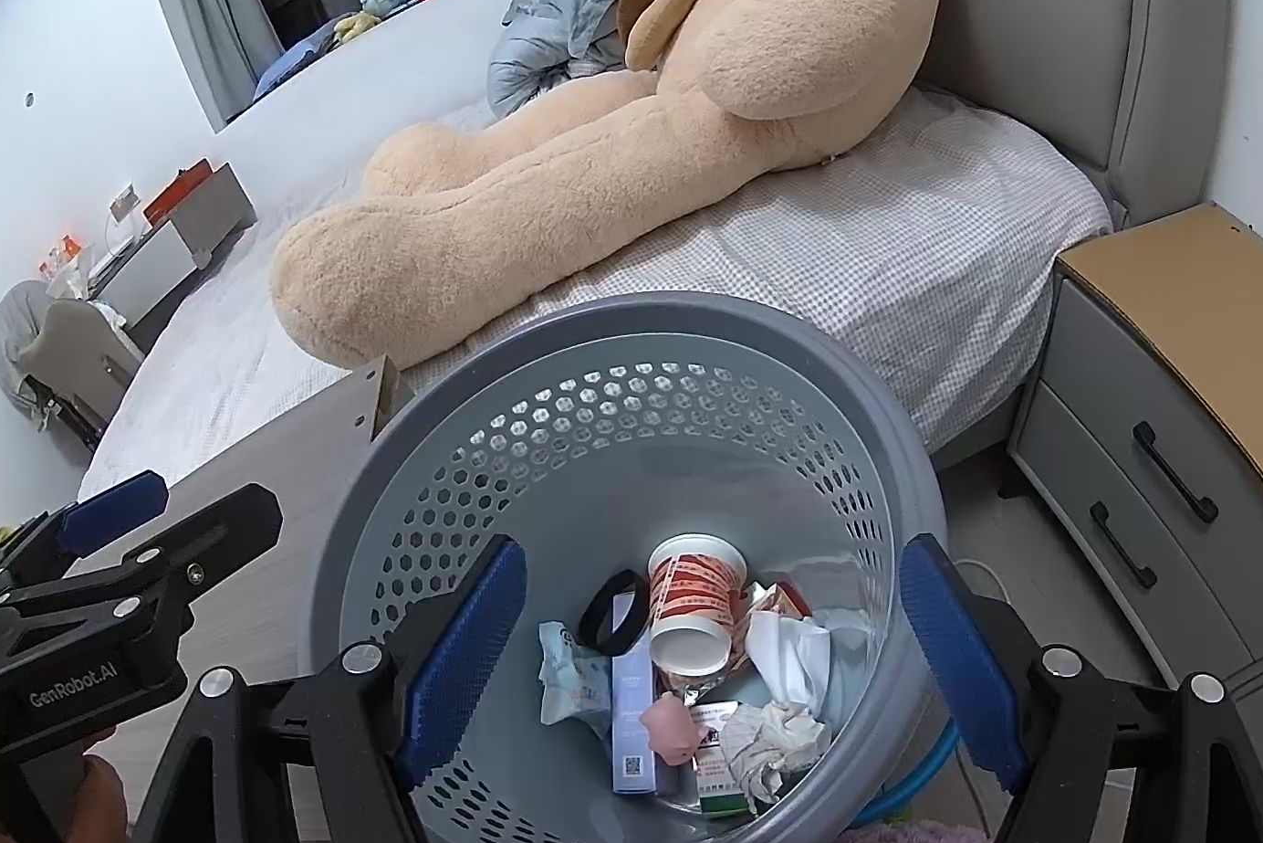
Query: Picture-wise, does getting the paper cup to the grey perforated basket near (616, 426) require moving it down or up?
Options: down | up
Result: up
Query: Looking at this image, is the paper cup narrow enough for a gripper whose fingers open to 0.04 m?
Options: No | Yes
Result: No
